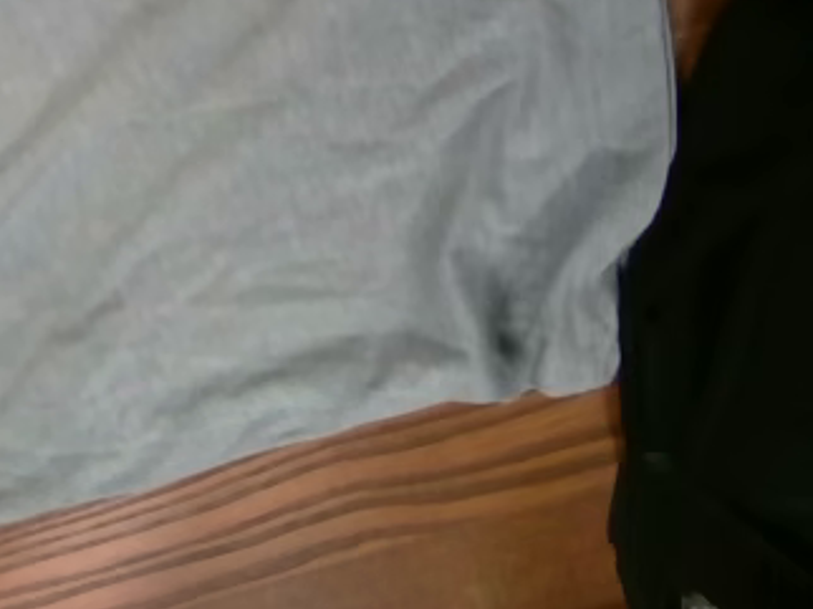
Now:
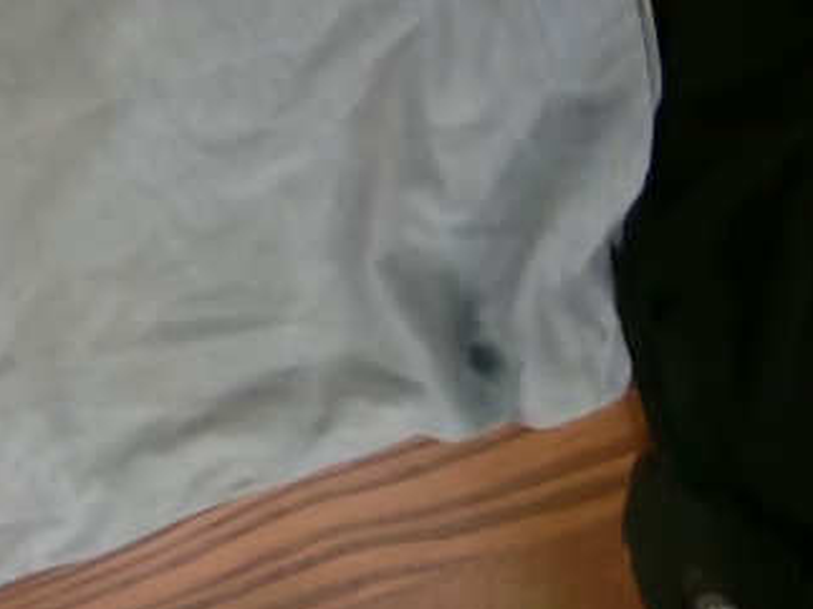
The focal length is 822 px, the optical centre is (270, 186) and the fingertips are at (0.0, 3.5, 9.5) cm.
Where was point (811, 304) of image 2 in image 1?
[753, 325]
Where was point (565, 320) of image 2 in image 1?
[581, 315]
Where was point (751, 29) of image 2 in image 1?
[740, 119]
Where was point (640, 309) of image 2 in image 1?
[635, 313]
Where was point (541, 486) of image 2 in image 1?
[526, 461]
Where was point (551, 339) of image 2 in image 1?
[570, 328]
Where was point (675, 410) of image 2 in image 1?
[648, 399]
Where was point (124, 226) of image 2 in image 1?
[250, 201]
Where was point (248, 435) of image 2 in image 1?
[309, 388]
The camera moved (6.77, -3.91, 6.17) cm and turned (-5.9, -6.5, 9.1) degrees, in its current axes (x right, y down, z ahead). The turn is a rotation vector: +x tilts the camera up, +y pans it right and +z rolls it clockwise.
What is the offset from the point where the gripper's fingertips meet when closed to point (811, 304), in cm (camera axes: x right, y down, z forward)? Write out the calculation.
Same point in image 1: (753, 325)
Lens distortion: small
With the camera's turn undone = (753, 325) rotated by (5.9, 6.5, -9.1) degrees = (894, 156)
Shift in y = 156 - 304 = -148 px
Pixels from centre = 156 - 186 = -30 px
Depth = (focal length * move down - pixels from centre * move ahead) / shift = (822 * (-3.91) - (-30) * 6.17) / (-148) = (-3214.02 - (-185.1)) / (-148) = -3028.92 / (-148) = 20.5 cm
Right of the camera: about 13.7 cm
Down from the camera: about 2.9 cm
From the fingertips = (right, down, depth) - fingertips = (13.7, 2.9, 20.5) - (0.0, 3.5, 9.5) = (13.7, -0.6, 11.0) cm
Between the fingers? no
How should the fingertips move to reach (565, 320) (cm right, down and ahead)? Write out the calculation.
Same point in image 1: (581, 315)
Lens distortion: small
With the camera's turn undone = (581, 315) rotated by (5.9, 6.5, -9.1) degrees = (700, 174)
Shift in y = 174 - 320 = -146 px
Pixels from centre = 174 - 186 = -12 px
Depth = (focal length * move down - pixels from centre * move ahead) / shift = (822 * (-3.91) - (-12) * 6.17) / (-146) = (-3214.02 - (-74.04)) / (-146) = -3139.98 / (-146) = 21.5 cm
Right of the camera = (x - centre x) * depth / focal length = (565 - 270) * 21.5 / 822 = 7.7 cm
Down from the camera = (y - centre y) * depth / focal length = (320 - 186) * 21.5 / 822 = 3.5 cm
From the fingertips = (right, down, depth) - fingertips = (7.7, 3.5, 21.5) - (0.0, 3.5, 9.5) = (7.7, 0.0, 12.0) cm
Between the fingers? no
